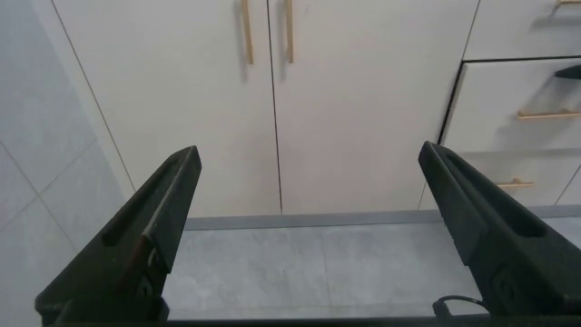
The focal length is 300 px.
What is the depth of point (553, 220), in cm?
102.0
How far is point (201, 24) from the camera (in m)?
0.591
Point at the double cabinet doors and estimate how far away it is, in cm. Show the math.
Pixel: (268, 91)
Endpoints: (101, 108), (446, 108)
Size in pixels = 446 - 101 = 345 px
Real size ≈ 82.2 cm
Distance = focal length * real size / size in pixels = 300 * 82.2 / 345 = 71.5 cm
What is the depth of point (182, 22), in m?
0.587
